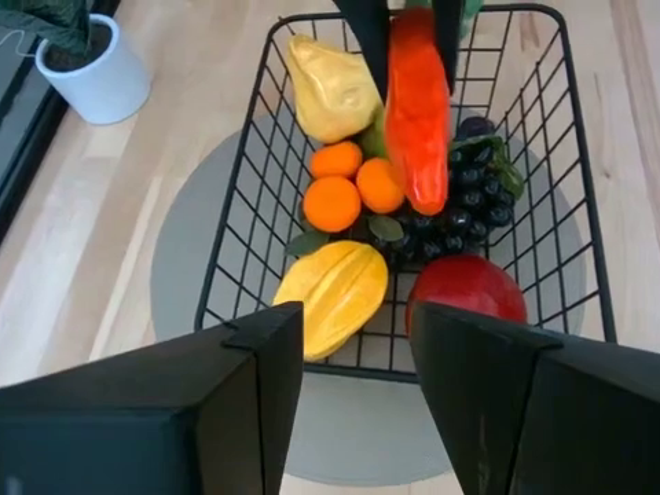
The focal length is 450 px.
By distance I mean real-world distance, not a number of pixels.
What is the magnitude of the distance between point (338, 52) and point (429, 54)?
0.172 meters

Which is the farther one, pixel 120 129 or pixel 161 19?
pixel 161 19

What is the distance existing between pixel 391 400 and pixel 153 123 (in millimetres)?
396

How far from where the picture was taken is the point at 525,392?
6.3cm

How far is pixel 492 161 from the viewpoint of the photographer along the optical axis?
1.101 ft

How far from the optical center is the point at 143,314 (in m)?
0.396

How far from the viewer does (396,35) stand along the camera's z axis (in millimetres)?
221

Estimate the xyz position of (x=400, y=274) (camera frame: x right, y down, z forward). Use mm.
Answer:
(58, 22, 370)

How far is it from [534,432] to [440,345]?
0.031 meters

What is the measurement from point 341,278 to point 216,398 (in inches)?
10.44

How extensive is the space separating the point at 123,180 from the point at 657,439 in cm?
50.4

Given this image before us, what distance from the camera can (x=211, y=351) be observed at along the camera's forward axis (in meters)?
0.062

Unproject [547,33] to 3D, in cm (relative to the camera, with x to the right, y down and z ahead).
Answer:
(23.6, -23.2, 49.0)

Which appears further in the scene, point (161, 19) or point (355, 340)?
point (161, 19)

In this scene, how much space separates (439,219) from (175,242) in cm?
24.9

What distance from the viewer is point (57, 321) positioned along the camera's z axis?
15.84 inches

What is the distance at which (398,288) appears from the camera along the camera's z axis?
367 millimetres

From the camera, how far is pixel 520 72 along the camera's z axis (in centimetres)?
46.9

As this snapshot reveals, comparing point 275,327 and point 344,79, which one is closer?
point 275,327

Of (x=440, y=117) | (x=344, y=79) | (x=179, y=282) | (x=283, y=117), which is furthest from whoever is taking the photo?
(x=283, y=117)

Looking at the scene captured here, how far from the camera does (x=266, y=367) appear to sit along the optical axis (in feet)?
0.220

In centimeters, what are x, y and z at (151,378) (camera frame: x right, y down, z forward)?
(-2.0, 1.4, 4.8)

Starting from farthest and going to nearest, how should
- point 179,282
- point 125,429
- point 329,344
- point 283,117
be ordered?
point 283,117
point 179,282
point 329,344
point 125,429
